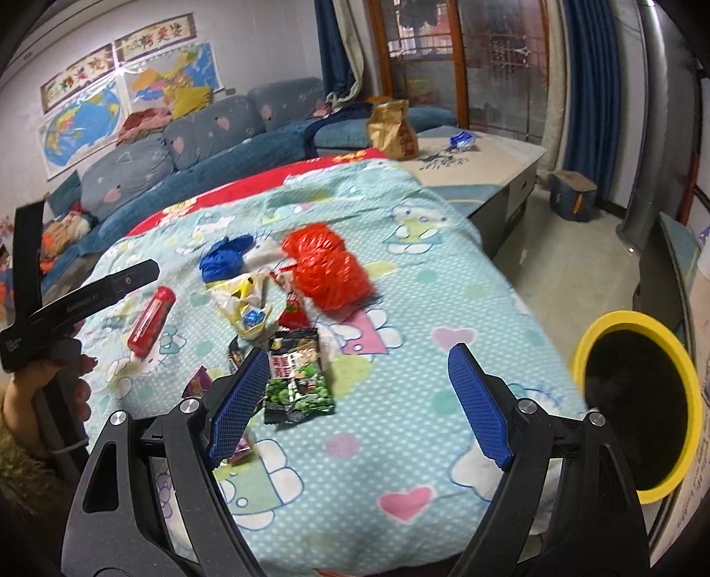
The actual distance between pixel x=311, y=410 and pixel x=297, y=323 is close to 8 cm.
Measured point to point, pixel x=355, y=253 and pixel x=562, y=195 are 162 cm apart.
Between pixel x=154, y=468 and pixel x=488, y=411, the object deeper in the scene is pixel x=154, y=468.
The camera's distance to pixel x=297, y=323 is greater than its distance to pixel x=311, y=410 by 5 cm.
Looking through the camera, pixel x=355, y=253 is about 32 cm away.
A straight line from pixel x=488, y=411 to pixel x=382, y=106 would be 105 cm long.
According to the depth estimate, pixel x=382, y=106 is 86 cm from the camera.
